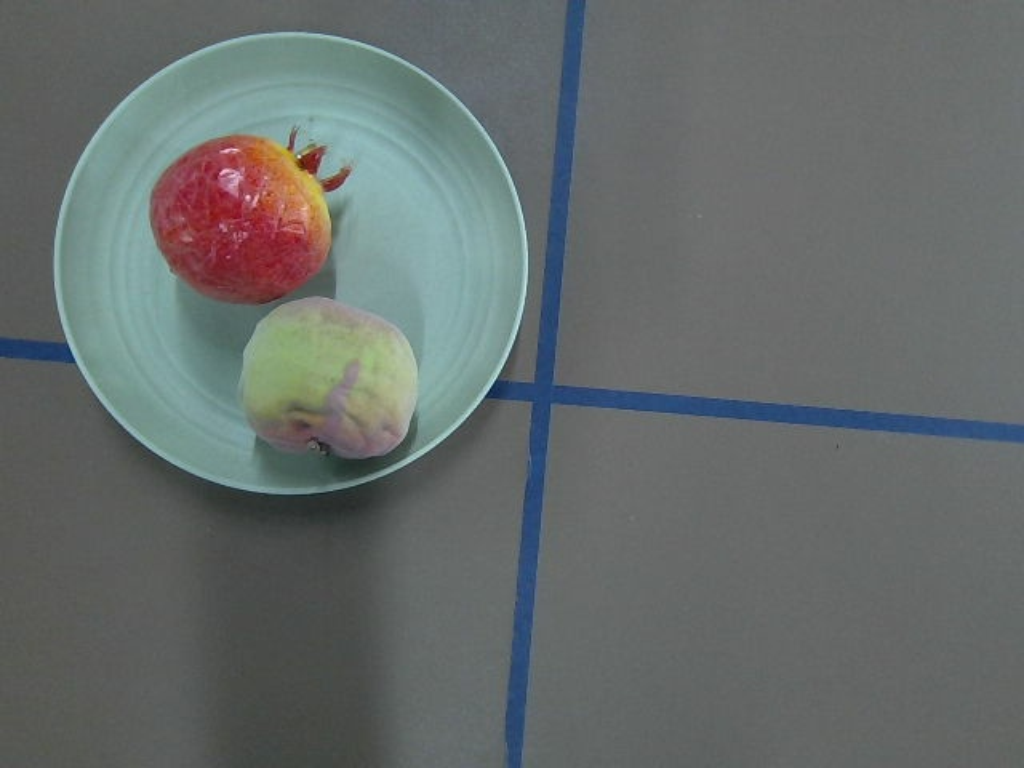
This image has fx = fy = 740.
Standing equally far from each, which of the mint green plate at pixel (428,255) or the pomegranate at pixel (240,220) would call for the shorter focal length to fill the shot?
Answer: The mint green plate.
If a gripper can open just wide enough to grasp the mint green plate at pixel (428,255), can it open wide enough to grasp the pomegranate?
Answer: Yes.
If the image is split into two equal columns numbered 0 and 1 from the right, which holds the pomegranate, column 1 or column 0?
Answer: Column 1.
